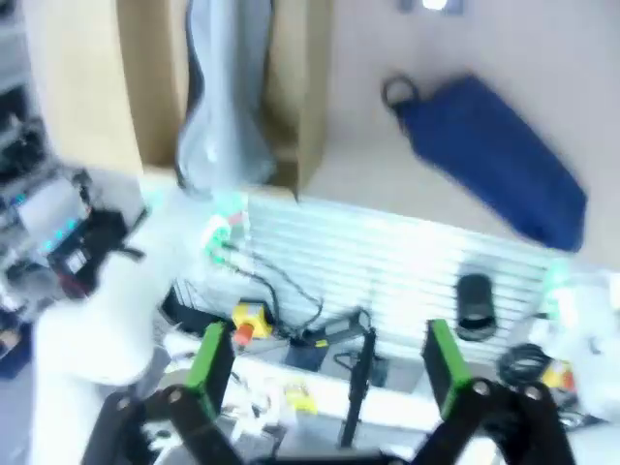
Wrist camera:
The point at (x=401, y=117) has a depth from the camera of 0.305 metres.
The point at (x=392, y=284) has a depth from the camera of 0.663 metres.
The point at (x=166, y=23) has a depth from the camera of 0.307 metres.
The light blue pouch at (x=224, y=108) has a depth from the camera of 0.244 metres.
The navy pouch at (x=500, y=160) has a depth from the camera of 0.243 metres.
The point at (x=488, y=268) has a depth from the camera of 0.588 metres.
